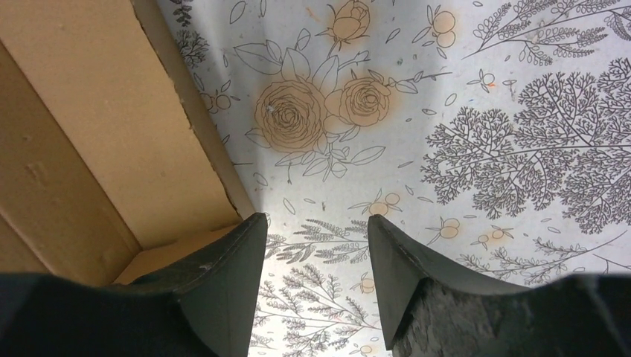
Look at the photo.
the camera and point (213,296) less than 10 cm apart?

Yes

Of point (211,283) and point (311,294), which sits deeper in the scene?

My answer is point (311,294).

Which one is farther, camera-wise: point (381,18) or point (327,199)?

Probably point (327,199).

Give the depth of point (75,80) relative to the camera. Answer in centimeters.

17.8 cm from the camera.

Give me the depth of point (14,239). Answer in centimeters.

Roughly 16.1 cm.

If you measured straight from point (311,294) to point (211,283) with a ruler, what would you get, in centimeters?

17.1 cm or so.

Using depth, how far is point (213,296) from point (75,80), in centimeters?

It comes to 17.2 cm.

